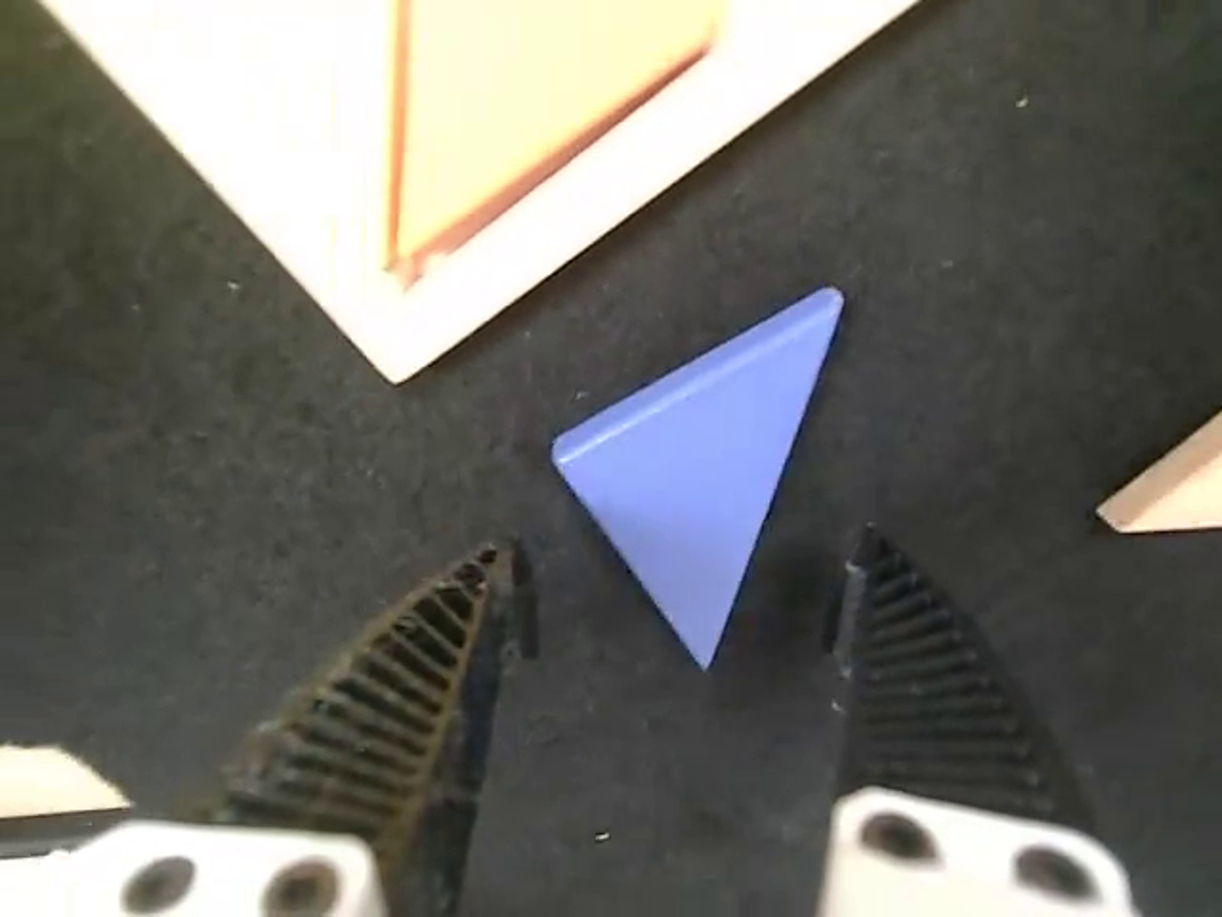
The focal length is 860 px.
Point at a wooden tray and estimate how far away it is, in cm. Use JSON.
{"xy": [287, 172], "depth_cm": 11.5}
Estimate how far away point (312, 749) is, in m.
0.089
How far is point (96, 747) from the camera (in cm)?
16.6
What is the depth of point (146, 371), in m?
0.133
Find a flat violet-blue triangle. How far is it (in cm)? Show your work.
Position in the image: (709, 467)
Edge pixels: (597, 414), (777, 482)
Size in pixels = √((777 - 597)² + (482 - 414)²) = 192 px
Real size ≈ 3.1 cm
Distance from the camera = focal length × real size / size in pixels = 860 × 3.1 / 192 = 13.9 cm
